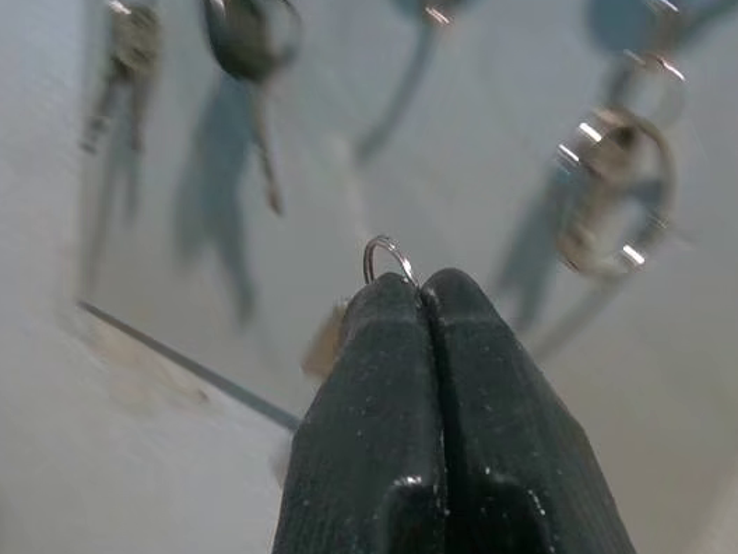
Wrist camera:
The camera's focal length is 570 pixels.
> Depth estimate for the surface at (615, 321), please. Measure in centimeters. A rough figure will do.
about 16 cm
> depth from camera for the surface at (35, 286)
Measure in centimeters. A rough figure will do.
about 32 cm
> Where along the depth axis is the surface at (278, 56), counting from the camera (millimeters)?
about 190 mm
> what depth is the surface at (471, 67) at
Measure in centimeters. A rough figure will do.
about 16 cm
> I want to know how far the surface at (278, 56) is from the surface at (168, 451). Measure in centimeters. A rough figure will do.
about 21 cm
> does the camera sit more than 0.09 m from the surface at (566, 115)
yes
